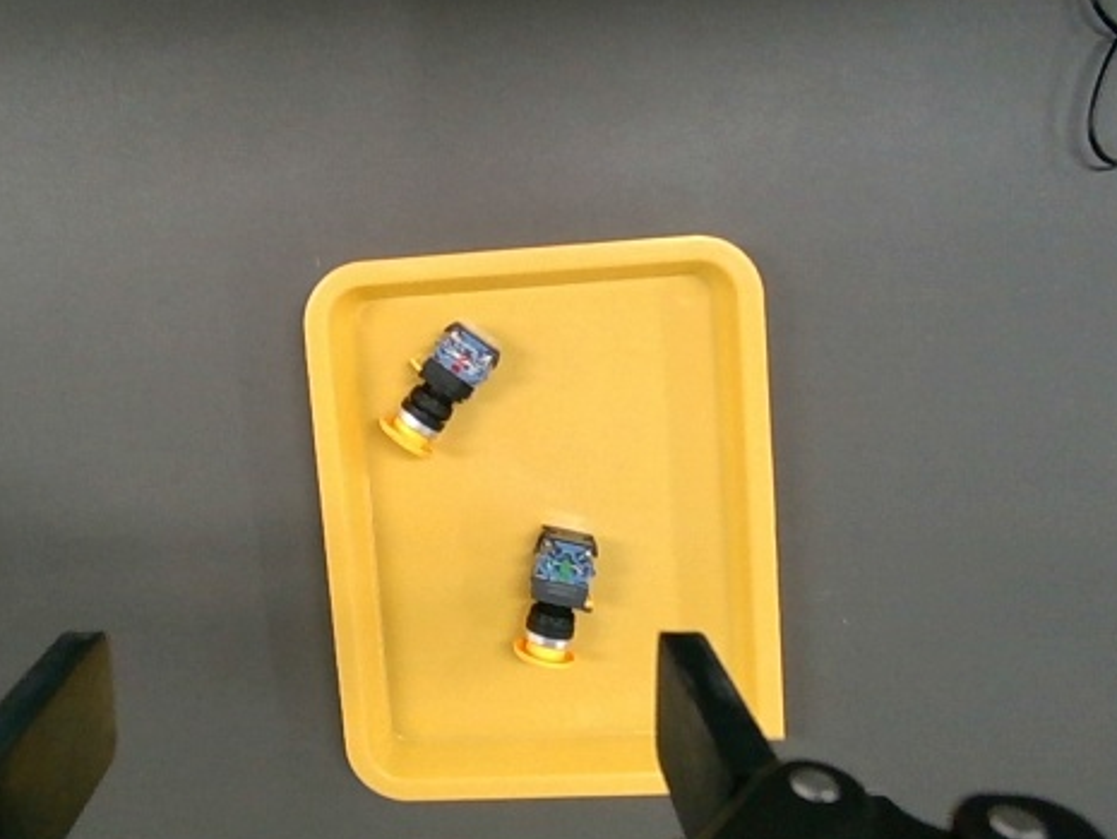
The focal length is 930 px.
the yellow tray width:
26.3 centimeters
